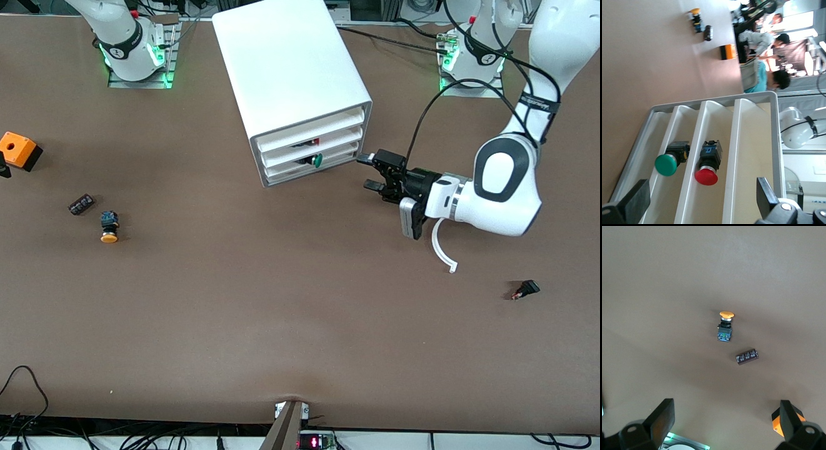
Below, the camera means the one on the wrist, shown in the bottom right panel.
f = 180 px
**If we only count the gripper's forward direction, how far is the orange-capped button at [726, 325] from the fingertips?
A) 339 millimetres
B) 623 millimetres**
A)

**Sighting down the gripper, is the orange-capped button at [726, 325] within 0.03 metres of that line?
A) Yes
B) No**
B)

